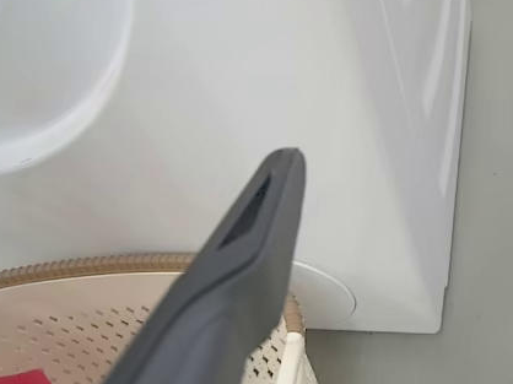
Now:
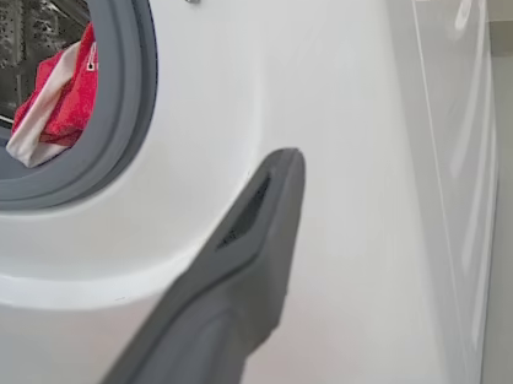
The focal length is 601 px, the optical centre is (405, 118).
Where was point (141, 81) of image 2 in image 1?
out of view
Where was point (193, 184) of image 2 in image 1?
[76, 14]
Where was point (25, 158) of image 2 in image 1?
out of view
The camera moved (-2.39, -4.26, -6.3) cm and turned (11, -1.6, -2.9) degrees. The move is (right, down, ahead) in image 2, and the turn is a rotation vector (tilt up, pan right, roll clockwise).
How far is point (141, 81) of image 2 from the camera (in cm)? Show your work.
Same point in image 1: out of view, so can't triangulate
Estimated depth ~ 33.4 cm
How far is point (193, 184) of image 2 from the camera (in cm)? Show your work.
Same point in image 1: (76, 14)
Lens distortion: small
Without the rotation = (76, 14) rotated by (-11, 1.6, 2.9) degrees = (105, 115)
Disparity in x = 105 - 193 = -88 px
Pixels from centre = 105 - 405 = -300 px
Depth = (focal length * move right - pixels from centre * move ahead) / disparity = (601 * (-2.39) - (-300) * (-6.3)) / (-88) = (-1436.39 - 1890) / (-88) = -3326.39 / (-88) = 37.8 cm
